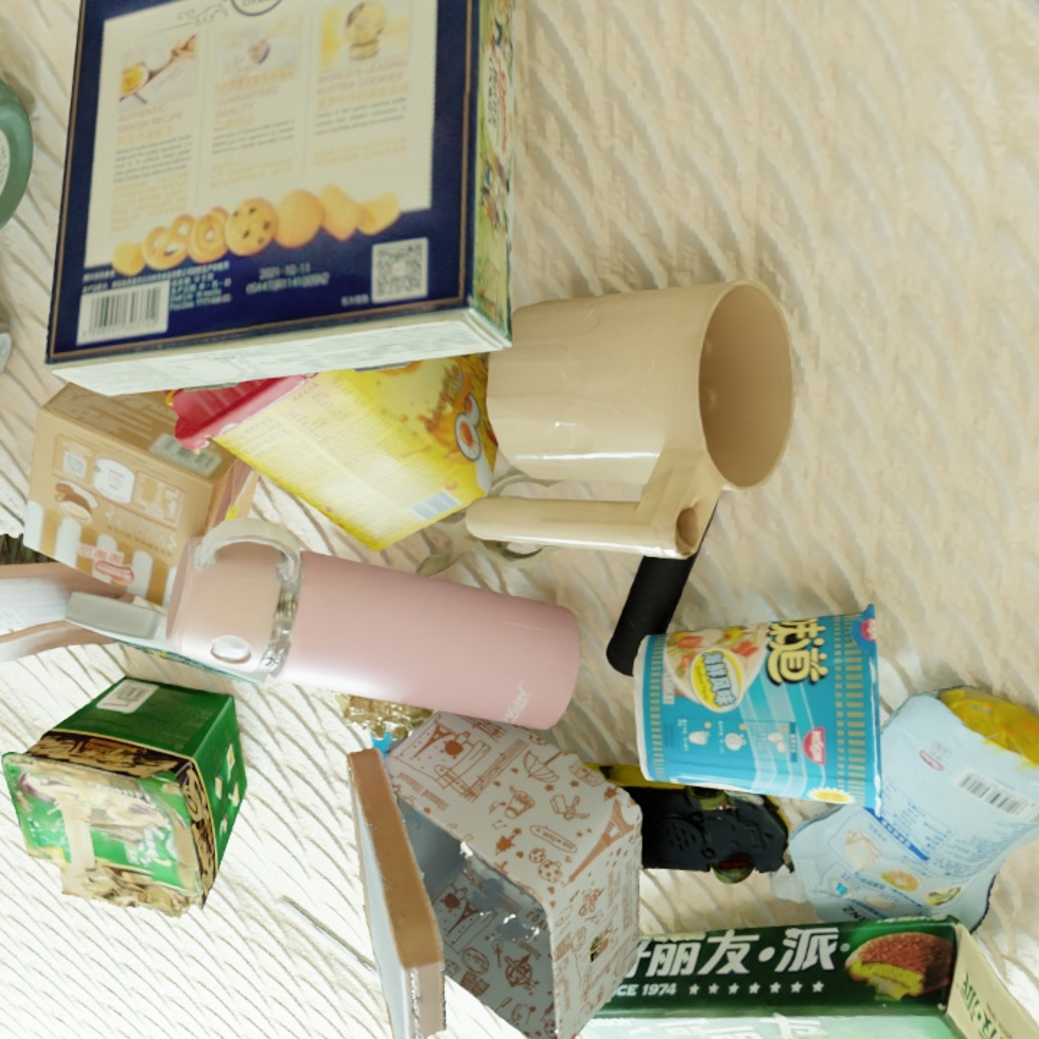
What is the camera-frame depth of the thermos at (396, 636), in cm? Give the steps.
Edges: (177, 579), (576, 684)
True span parallel to the image plane ≈ 20.3 cm
Span in pixels = √((576 − 177)² + (684 − 579)²) = 413 px
Focal length ≈ 1320 px
Distance from the camera = focal length × true span / span in pixels = 1320 × 20.3 / 413 = 64.9 cm
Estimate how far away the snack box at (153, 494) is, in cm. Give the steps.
Edges: (37, 416), (247, 514)
True span parallel to the image plane ≈ 11.9 cm
Span in pixels = √((247 − 37)² + (514 − 416)²) = 232 px
Distance from the camera = focal length × true span / span in pixels = 1320 × 11.9 / 232 = 67.7 cm
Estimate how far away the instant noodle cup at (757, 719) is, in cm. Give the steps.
Edges: (634, 706), (879, 706)
True span parallel to the image plane ≈ 11.6 cm
Span in pixels = 879 − 634 = 245 px
Distance from the camera = focal length × true span / span in pixels = 1320 × 11.6 / 245 = 62.5 cm
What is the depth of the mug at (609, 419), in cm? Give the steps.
Edges: (487, 407), (794, 407)
True span parallel to the image plane ≈ 12.6 cm
Span in pixels = 794 − 487 = 307 px
Distance from the camera = focal length × true span / span in pixels = 1320 × 12.6 / 307 = 54.2 cm
